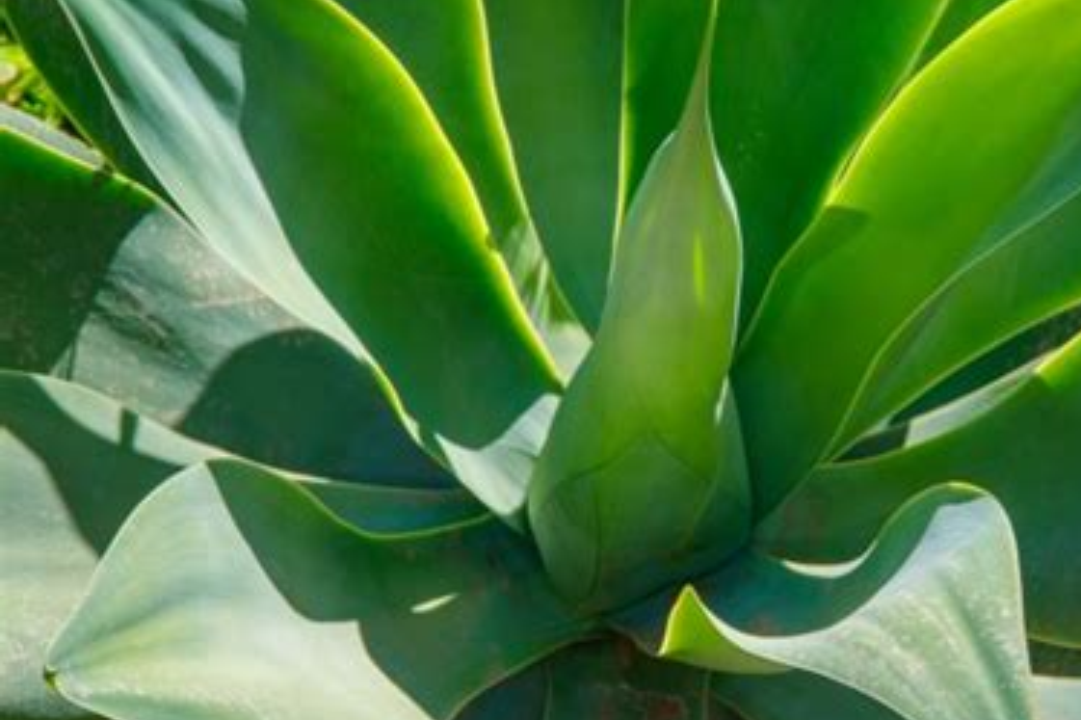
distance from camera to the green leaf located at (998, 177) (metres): 1.73
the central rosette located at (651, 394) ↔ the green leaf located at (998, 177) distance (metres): 0.23
